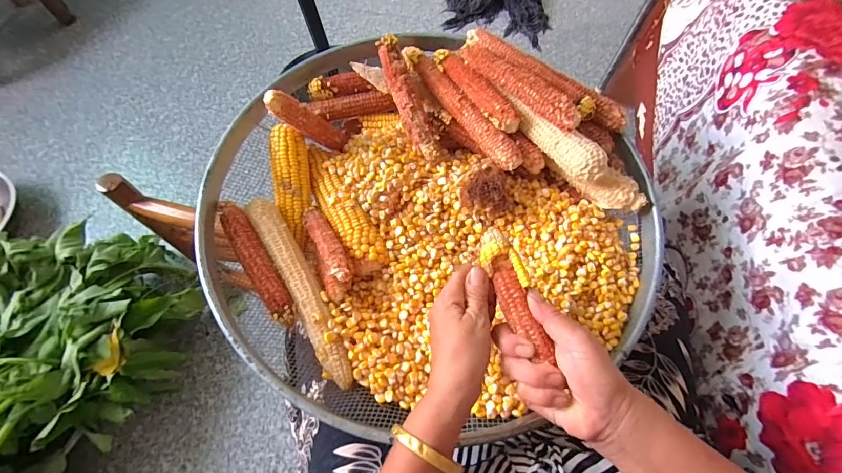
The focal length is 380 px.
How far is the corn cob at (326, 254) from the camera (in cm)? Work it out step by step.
Endpoints: (313, 207), (343, 299)
Real size ≈ 11.1 cm
Size in the image = sqrt((343 - 313)^2 + (299 - 207)^2) = 97 px
Depth = focal length * real size / size in the image = 380 * 11.1 / 97 = 43.5 cm
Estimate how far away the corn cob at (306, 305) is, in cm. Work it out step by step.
Endpoints: (259, 199), (350, 387)
Real size ≈ 23.0 cm
Size in the image = sqrt((350 - 259)^2 + (387 - 199)^2) = 209 px
Depth = focal length * real size / size in the image = 380 * 23.0 / 209 = 41.8 cm
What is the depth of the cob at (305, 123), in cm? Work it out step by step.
Endpoints: (264, 93), (343, 147)
Real size ≈ 11.9 cm
Size in the image = sqrt((343 - 264)^2 + (147 - 93)^2) = 96 px
Depth = focal length * real size / size in the image = 380 * 11.9 / 96 = 47.1 cm
